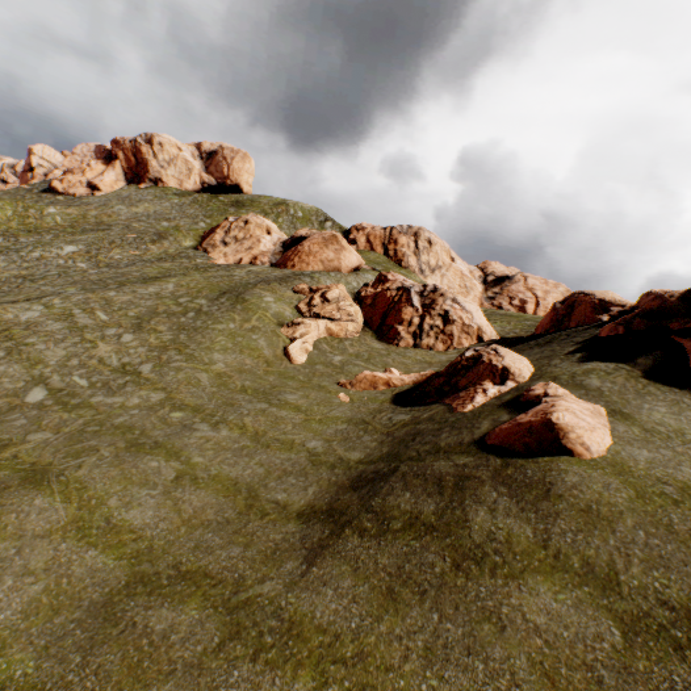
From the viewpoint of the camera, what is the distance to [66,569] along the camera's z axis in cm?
1012

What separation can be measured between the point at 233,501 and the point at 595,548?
369 inches

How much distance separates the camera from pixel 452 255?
226ft

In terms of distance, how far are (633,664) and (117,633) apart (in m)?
9.01

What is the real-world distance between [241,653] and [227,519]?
439cm

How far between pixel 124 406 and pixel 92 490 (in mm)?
6938

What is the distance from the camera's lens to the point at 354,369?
26.6m

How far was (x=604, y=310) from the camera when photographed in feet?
86.6

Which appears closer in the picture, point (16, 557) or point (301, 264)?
point (16, 557)

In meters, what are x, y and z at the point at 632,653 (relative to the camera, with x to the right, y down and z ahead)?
(4.70, 5.00, 7.03)

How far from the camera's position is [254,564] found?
9979mm

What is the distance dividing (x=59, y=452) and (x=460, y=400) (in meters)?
15.0

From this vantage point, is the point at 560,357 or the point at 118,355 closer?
the point at 560,357

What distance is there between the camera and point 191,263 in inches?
1790

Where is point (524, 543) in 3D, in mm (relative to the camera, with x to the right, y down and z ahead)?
(3831, 4170, 9087)

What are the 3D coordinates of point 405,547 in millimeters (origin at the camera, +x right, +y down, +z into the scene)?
(1347, 4425, 9563)

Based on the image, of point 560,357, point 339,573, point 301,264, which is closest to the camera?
point 339,573

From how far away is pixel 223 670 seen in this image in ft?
24.7

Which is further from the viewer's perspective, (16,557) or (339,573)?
(16,557)

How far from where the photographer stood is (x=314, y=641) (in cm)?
792

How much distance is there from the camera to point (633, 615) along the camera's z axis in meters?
7.53

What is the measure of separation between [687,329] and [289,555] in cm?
1759

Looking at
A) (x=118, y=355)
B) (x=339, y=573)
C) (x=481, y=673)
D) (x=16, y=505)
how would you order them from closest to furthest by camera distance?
(x=481, y=673) → (x=339, y=573) → (x=16, y=505) → (x=118, y=355)
